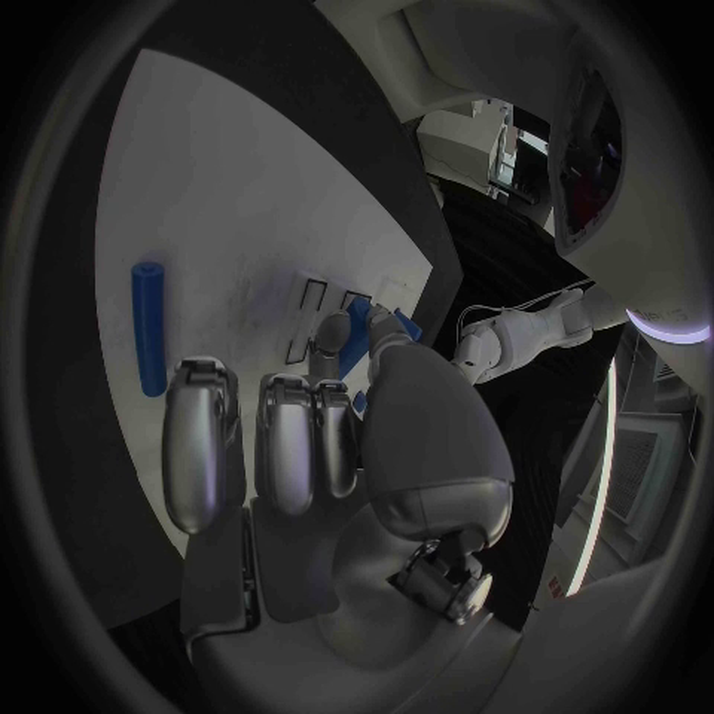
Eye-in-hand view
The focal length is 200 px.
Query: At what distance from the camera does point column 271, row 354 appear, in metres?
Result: 0.144
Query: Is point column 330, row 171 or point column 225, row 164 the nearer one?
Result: point column 225, row 164
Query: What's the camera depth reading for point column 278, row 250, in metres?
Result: 0.110
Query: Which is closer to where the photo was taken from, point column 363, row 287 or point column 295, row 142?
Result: point column 295, row 142
